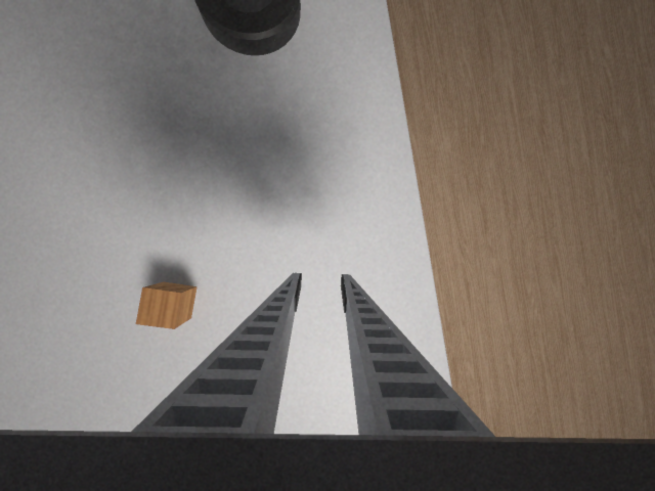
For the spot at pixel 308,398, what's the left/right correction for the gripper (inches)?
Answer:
0.5 left
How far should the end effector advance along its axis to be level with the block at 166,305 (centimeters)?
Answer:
1.7
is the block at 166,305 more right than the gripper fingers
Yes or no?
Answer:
No
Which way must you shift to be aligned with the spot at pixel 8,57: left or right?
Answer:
left
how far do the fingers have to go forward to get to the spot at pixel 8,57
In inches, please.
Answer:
3.9
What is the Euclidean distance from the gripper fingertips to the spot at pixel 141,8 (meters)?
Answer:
0.284
